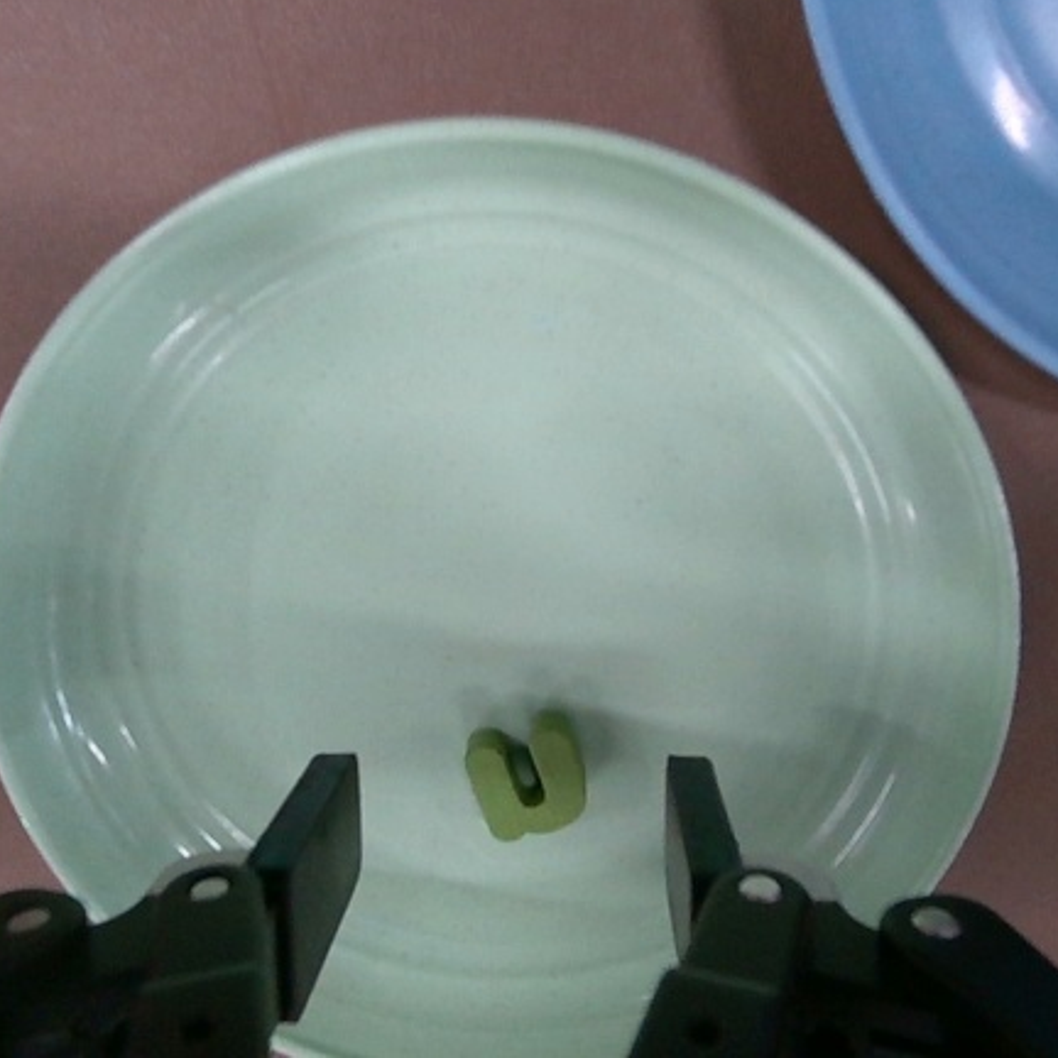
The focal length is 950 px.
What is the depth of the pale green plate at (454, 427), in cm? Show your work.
Physical size: about 19.3 cm
Edges: (28, 823), (929, 348)
Apparent size = sqrt((929 - 28)^2 + (823 - 348)^2) = 1019 px
Distance from the camera = focal length * physical size / apparent size = 950 * 19.3 / 1019 = 18.0 cm
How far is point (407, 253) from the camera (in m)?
0.177
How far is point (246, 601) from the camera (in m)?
0.199
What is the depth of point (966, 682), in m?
0.181
